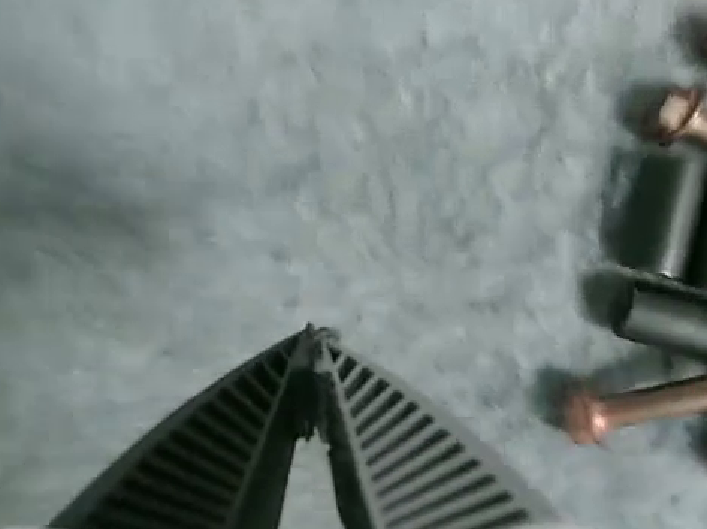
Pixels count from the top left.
> camera to the point at <262, 57> distance pls
Options: 44.1 cm | 22.1 cm | 88.1 cm | 176.2 cm
22.1 cm
> Could you tell me how far apart the bolt @ <697, 398> and the point at <192, 160> really are?
Options: 16.9 cm | 37.1 cm
16.9 cm
> Report the depth value at the bolt @ <697, 398>.
Options: 8.9 cm | 19.1 cm | 4.1 cm | 41.2 cm
19.1 cm
> Could you estimate how far the sleeves @ <668, 217> is from the camera?
Options: 32.9 cm | 19.2 cm
19.2 cm
